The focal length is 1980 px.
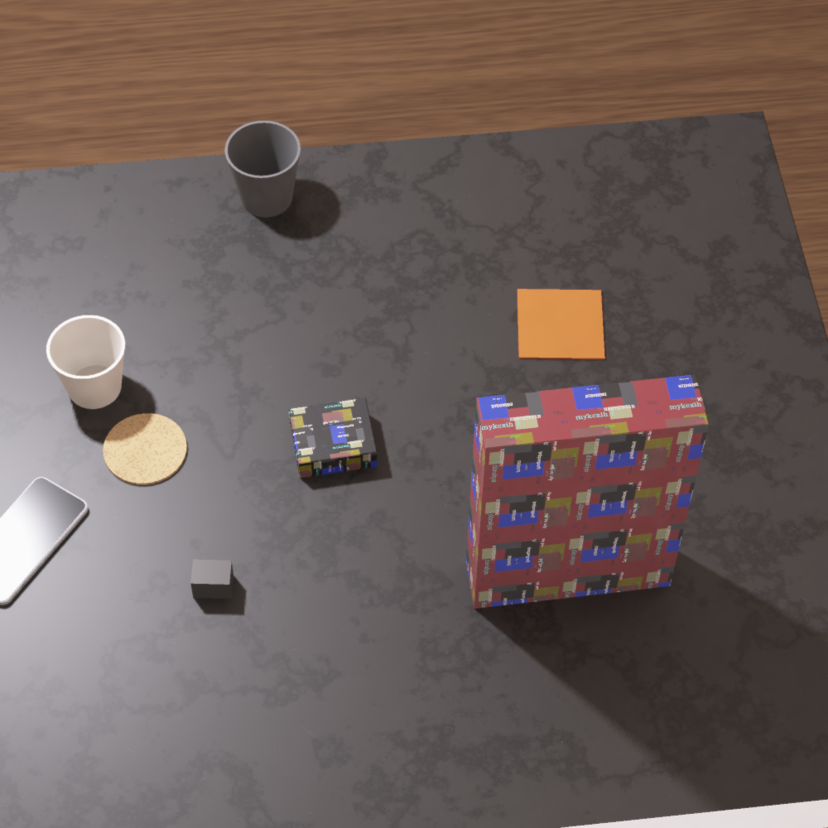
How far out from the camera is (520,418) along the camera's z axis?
5.870ft

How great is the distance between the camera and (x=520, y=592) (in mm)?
2007

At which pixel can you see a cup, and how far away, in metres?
(88, 359), 2.175 metres

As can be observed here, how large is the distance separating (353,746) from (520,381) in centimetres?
47.1

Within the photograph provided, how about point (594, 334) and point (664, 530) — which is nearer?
point (664, 530)

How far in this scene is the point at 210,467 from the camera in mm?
2115

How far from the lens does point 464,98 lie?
128.92 inches

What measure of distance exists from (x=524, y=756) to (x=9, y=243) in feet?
2.816

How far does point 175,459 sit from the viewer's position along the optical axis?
6.942ft

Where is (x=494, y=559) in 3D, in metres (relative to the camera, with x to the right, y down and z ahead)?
(0.079, 0.143, 1.942)

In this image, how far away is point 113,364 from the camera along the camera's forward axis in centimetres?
209.6

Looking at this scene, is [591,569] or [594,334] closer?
[591,569]

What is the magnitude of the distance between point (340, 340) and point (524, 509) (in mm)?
424

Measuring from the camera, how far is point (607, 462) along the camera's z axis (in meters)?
1.819

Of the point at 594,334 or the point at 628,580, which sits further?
the point at 594,334

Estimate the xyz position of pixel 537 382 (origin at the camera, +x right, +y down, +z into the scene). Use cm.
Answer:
(13.7, -3.5, 218.1)

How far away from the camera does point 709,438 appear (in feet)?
7.027

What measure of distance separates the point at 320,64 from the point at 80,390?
4.400 feet
